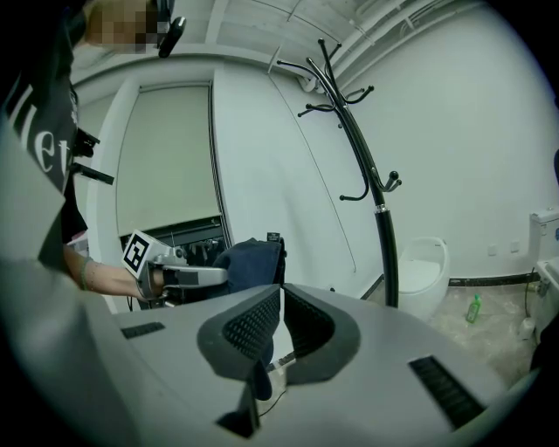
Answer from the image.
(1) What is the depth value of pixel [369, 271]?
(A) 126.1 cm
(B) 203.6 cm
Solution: A
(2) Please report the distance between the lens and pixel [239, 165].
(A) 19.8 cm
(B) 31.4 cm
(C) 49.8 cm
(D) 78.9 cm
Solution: D
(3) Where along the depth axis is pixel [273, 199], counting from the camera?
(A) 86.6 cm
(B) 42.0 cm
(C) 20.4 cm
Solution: A
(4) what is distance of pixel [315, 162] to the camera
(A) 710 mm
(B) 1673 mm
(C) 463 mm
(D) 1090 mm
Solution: D
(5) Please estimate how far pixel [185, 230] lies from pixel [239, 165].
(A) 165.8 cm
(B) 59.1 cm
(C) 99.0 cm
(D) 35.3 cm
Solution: B
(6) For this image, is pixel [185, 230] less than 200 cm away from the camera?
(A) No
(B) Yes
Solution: B
